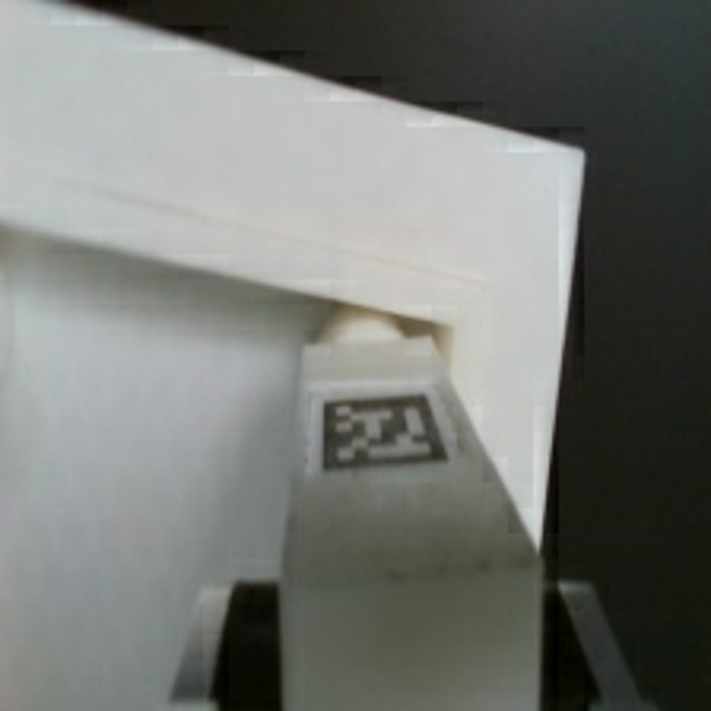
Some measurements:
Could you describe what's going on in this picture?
A gripper at the bottom of the view is holding a pale, blocky piece, with its far end up against the inner corner of a larger white object with a raised edge. The surface beyond the white object is dark, and the picture is rather blurry.
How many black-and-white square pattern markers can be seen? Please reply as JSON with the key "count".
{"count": 1}
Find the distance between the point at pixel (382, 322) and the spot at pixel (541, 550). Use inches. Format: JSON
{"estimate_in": 2.9}
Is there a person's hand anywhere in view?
No, there's no hand in view.
